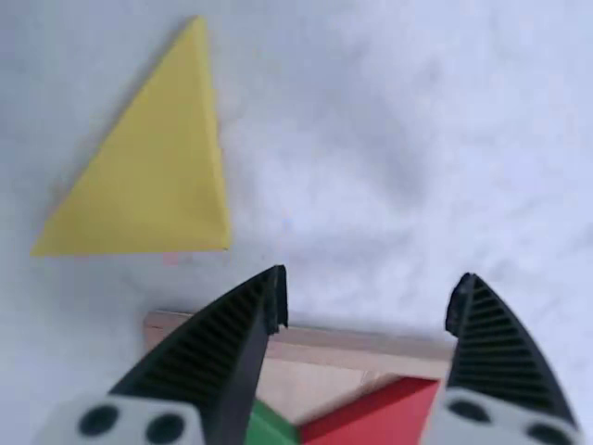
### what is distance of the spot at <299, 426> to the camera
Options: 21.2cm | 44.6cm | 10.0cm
21.2cm

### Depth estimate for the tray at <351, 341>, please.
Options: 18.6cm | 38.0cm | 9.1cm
18.6cm

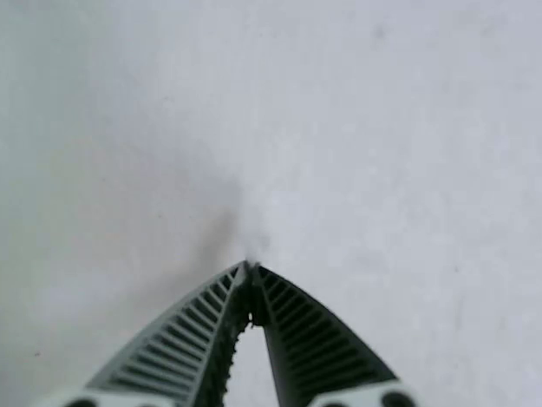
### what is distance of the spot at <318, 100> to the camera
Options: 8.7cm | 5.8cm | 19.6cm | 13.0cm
13.0cm

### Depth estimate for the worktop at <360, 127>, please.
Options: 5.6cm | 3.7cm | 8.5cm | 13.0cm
13.0cm

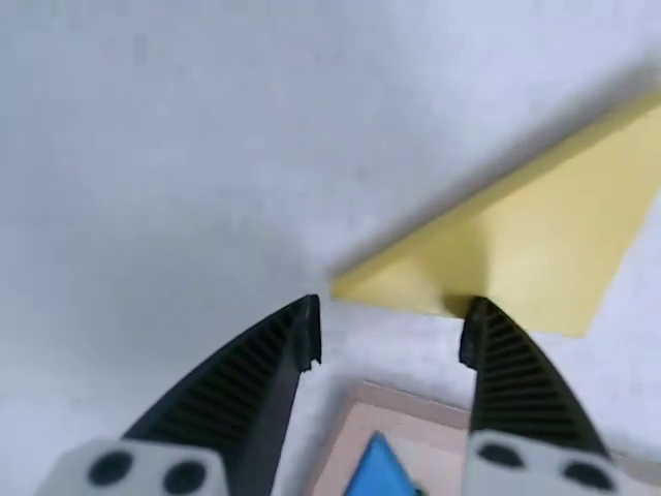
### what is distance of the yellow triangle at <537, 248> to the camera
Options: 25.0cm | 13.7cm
13.7cm

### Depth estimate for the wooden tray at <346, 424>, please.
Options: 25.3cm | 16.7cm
16.7cm

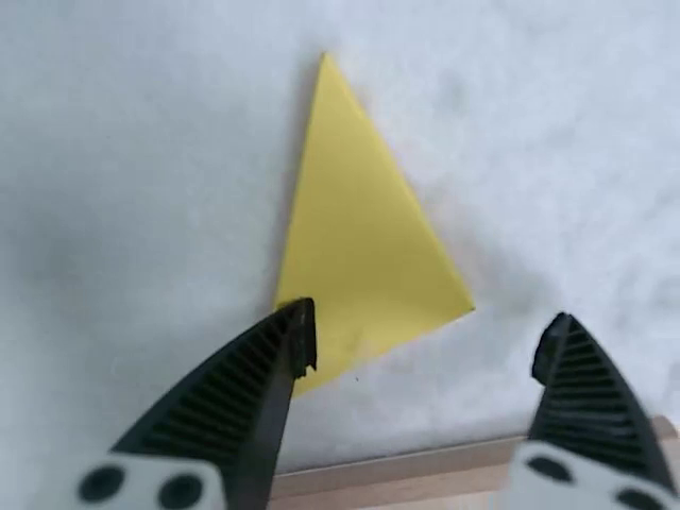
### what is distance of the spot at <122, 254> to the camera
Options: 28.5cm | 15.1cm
15.1cm

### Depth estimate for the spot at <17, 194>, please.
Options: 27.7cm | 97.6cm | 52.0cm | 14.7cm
14.7cm

